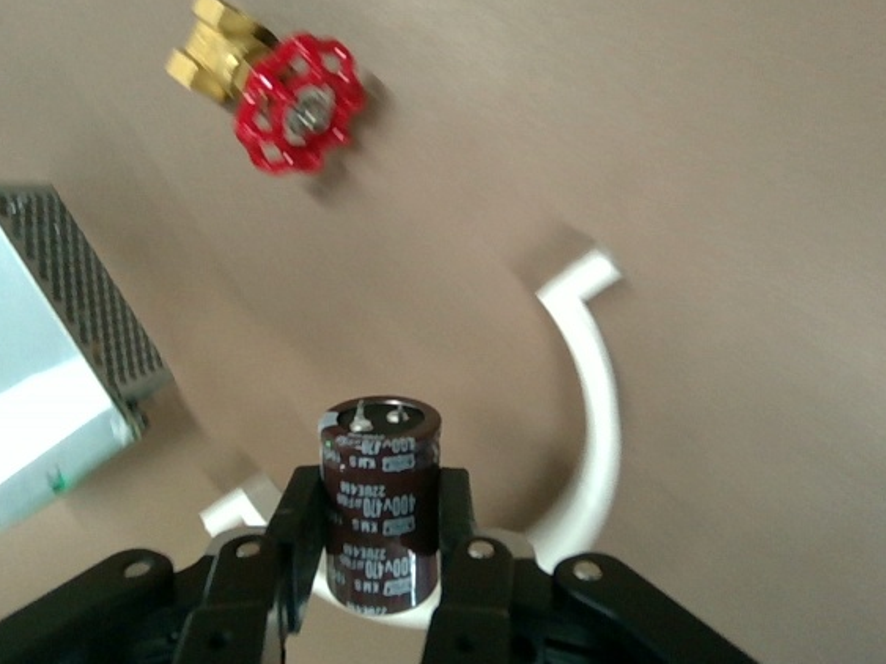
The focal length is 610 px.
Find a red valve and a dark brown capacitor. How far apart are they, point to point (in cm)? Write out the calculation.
Red valve: at (299, 101), depth: about 20.3 cm
Dark brown capacitor: at (378, 494), depth: about 14.0 cm
Gap in the image plane: about 11.4 cm
Depth gap = 20.3 - 14.0 = 6.3 cm
Distance = sqrt(gap in the image plane^2 + depth gap^2) = sqrt(11.4^2 + 6.3^2) = 13.0 cm
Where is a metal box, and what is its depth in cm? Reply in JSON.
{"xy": [21, 350], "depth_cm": 25.2}
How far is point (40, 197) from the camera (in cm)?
27.3
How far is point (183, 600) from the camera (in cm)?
10.9
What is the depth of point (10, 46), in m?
0.27
